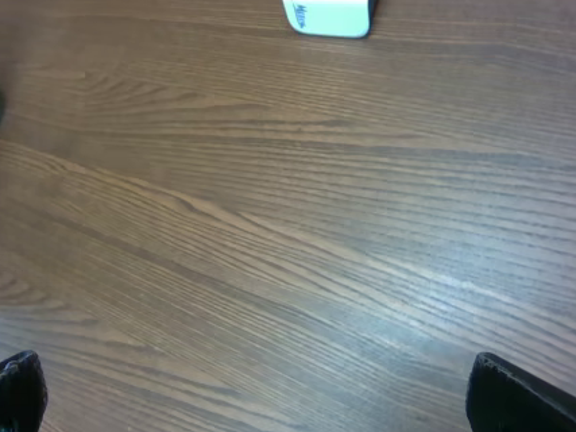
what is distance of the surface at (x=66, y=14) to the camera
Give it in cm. 61.6 cm
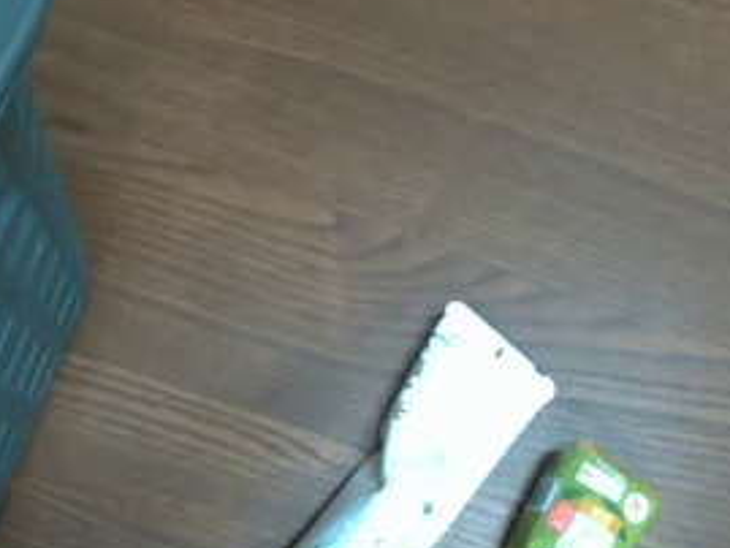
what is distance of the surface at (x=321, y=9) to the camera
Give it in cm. 55.1 cm
